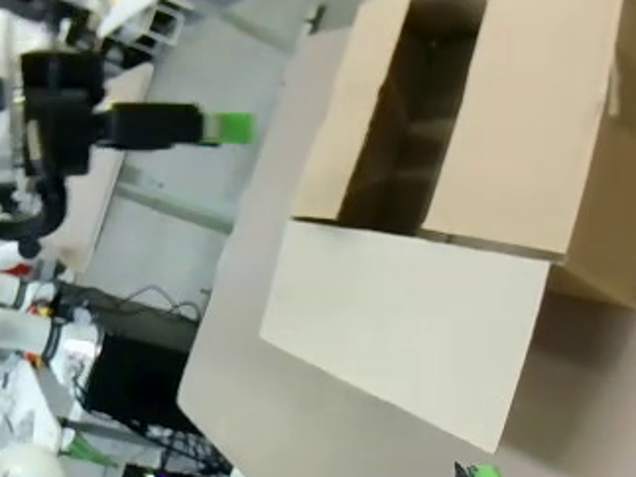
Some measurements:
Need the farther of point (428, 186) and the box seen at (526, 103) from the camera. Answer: Point (428, 186) is the more distant one.
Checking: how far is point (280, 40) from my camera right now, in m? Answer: It's 3.028 m away.
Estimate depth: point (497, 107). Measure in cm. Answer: Somewhere near 50.2 cm.
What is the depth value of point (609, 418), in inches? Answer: It's about 18.4 in away.
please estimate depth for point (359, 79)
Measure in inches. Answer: Maybe 27.1 in.
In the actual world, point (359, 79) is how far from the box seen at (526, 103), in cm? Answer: My estimate is 23.8 cm.
